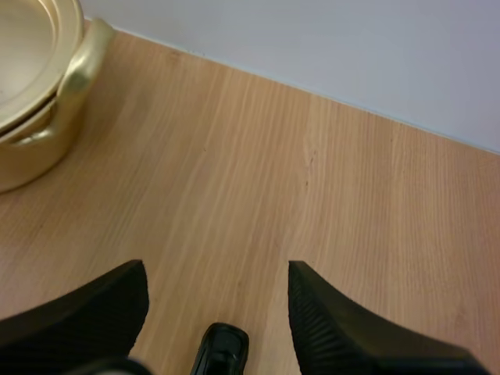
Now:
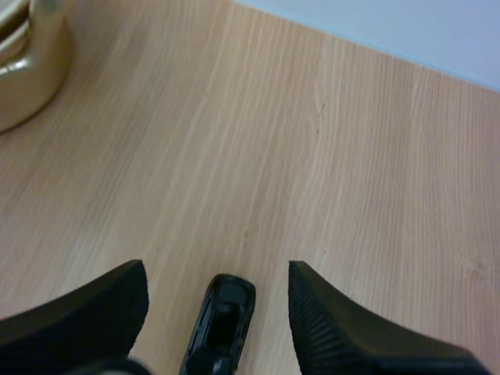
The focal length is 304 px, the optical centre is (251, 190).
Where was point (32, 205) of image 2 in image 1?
[39, 256]
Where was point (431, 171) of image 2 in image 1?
[413, 220]
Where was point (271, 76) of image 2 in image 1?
[263, 133]
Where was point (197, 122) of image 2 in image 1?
[195, 176]
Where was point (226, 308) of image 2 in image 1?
[221, 356]
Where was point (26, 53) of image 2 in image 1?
[50, 125]
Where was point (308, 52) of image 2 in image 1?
[297, 111]
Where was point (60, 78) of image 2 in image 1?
[72, 138]
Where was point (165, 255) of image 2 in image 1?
[163, 304]
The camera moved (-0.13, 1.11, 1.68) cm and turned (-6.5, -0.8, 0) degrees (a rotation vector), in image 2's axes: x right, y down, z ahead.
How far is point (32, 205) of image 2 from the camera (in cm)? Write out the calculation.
Same point in image 1: (39, 256)
Lens distortion: small
Without the rotation = (39, 256) rotated by (6.5, 0.8, 0) degrees = (49, 220)
Parallax in x = 49 - 32 = 17 px
Pixels from centre = 49 - 251 = -202 px
Depth = (focal length * move right - pixels from centre * move ahead) / parallax = (304 * (-0.13) - (-202) * 1.68) / 17 = (-39.52 - (-339.36)) / 17 = 299.84 / 17 = 17.6 cm
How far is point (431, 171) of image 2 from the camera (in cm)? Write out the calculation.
Same point in image 1: (413, 220)
Lens distortion: small
Without the rotation = (413, 220) rotated by (6.5, 0.8, 0) degrees = (418, 186)
Parallax in y = 186 - 171 = 15 px
Pixels from centre = 186 - 190 = -4 px
Depth = (focal length * move down - pixels from centre * move ahead) / parallax = (304 * 1.11 - (-4) * 1.68) / 15 = (337.44 - (-6.72)) / 15 = 344.16 / 15 = 22.9 cm
